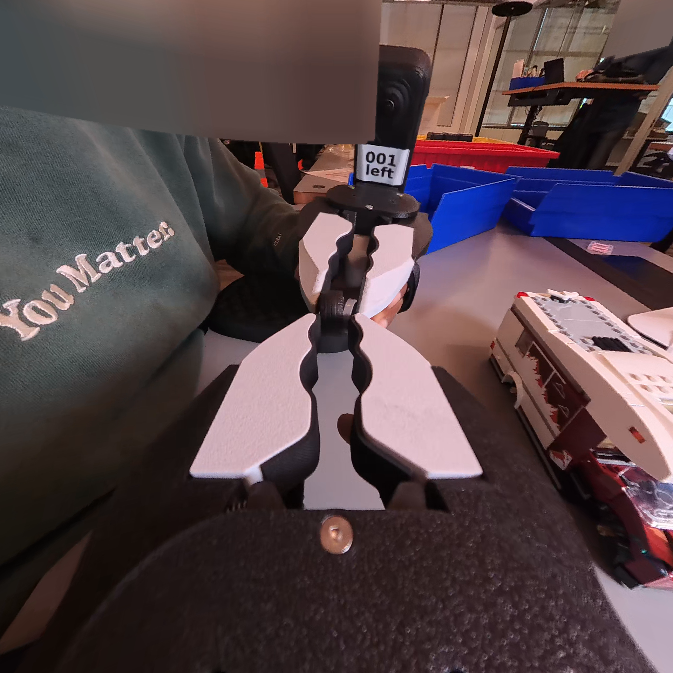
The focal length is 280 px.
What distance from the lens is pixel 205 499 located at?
0.06 meters

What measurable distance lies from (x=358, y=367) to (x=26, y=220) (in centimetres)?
17.2

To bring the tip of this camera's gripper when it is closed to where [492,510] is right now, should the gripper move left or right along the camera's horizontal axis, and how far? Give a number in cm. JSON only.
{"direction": "right", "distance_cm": 3.2}

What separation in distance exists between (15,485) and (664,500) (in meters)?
0.32

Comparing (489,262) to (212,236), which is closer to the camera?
(212,236)

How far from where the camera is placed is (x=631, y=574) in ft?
0.48

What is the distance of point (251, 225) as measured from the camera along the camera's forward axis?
1.236 ft

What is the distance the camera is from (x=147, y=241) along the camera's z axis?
20.2 cm

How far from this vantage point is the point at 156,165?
22.6 cm

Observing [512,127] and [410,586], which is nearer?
[410,586]

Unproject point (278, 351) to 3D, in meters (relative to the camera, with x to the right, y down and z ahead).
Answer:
(-0.021, 0.005, 0.102)

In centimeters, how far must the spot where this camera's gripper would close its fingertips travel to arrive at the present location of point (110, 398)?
14.6

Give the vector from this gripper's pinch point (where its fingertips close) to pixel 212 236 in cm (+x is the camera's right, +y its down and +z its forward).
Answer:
(-16.1, -12.2, 22.3)

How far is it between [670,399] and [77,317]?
0.32 metres

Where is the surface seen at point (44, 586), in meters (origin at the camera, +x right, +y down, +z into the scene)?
(-0.147, 0.126, 0.142)

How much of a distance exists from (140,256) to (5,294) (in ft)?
0.27

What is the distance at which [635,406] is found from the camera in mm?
142

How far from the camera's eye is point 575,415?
176 mm

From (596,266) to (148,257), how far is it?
2.131ft

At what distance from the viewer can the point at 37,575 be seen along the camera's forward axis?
146 mm

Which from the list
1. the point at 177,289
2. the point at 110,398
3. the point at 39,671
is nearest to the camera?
the point at 39,671

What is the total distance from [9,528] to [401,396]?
0.640 feet

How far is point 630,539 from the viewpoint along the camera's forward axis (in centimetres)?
14.6

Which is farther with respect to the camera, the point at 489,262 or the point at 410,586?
the point at 489,262

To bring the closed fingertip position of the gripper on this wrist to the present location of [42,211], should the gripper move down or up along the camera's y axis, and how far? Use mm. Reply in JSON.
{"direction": "up", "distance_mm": 53}

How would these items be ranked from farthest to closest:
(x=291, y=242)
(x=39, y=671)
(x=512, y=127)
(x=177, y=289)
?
(x=512, y=127) > (x=291, y=242) > (x=177, y=289) > (x=39, y=671)

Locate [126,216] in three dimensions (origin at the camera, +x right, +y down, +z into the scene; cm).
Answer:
(-13.6, -7.8, 18.3)
